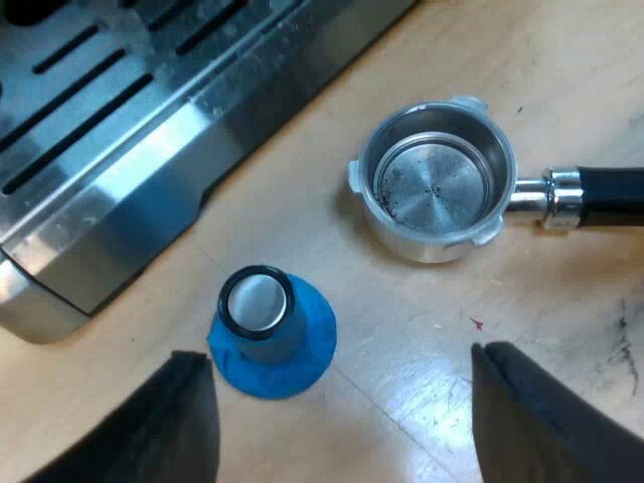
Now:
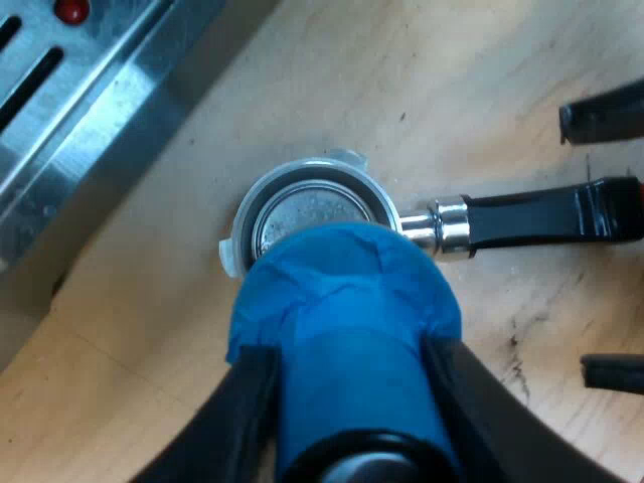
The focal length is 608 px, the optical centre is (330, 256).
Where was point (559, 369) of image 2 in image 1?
out of view
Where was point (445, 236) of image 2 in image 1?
[557, 199]
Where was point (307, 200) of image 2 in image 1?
[427, 153]
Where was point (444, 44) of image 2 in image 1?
[561, 57]
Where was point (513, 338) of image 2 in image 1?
[622, 319]
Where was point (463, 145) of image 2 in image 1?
[576, 139]
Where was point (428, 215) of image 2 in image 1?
[542, 181]
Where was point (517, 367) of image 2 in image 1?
[625, 349]
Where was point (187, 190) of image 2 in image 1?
[320, 150]
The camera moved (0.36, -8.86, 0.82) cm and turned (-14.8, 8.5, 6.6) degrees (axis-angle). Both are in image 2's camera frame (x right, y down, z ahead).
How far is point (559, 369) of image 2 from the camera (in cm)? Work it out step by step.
Same point in image 1: out of view, so can't triangulate
Depth by eye: about 26.3 cm
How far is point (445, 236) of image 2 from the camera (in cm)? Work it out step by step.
Same point in image 1: (557, 199)
Lens distortion: small
Without the rotation = (557, 199) rotated by (14.8, -8.5, -6.6) degrees = (452, 17)
Shift in y = 17 - 236 = -219 px
Pixels from centre = 17 - 256 = -239 px
Depth = (focal length * move down - pixels from centre * move ahead) / shift = (608 * (-8.86) - (-239) * 0.82) / (-219) = (-5386.88 - (-195.98)) / (-219) = -5190.9 / (-219) = 23.7 cm
